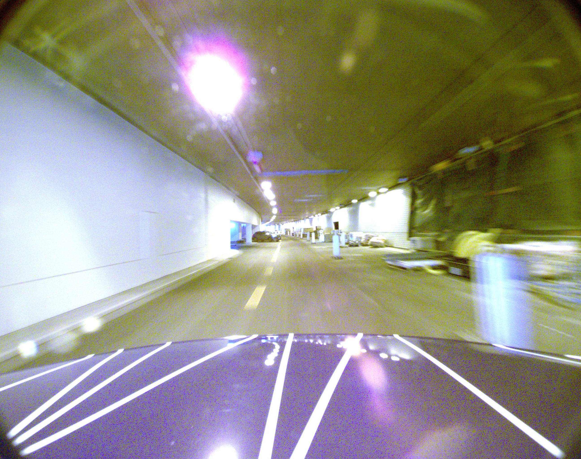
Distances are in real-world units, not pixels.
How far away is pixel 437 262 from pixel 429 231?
15.5 feet

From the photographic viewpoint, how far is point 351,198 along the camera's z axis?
63.8 feet

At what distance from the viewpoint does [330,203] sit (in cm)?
2253

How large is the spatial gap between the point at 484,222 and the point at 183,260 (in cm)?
1174

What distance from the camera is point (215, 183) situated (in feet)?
37.7

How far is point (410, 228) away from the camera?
12.5 m

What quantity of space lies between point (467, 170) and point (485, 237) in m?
3.80

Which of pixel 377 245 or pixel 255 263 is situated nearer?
pixel 255 263

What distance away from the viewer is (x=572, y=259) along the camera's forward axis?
5.07 meters

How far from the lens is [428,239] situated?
35.8ft

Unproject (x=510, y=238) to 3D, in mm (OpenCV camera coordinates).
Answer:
(7447, 241, 6932)

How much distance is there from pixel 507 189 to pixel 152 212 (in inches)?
464

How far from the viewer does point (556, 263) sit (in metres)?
5.09

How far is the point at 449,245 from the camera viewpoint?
8.86 meters

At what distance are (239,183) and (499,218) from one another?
1163cm

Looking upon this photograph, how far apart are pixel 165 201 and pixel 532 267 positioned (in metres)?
10.6

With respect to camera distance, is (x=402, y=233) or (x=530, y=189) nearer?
(x=530, y=189)

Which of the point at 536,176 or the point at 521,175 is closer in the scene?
the point at 536,176

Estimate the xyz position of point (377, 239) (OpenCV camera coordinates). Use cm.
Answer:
(669, 62, 1597)

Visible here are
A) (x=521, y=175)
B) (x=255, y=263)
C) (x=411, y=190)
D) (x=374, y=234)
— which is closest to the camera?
(x=521, y=175)

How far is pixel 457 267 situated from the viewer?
251 inches

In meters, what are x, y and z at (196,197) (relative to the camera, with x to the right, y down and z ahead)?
(-4.28, -1.55, 9.15)

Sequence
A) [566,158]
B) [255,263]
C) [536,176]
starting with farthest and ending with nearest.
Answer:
[255,263], [536,176], [566,158]
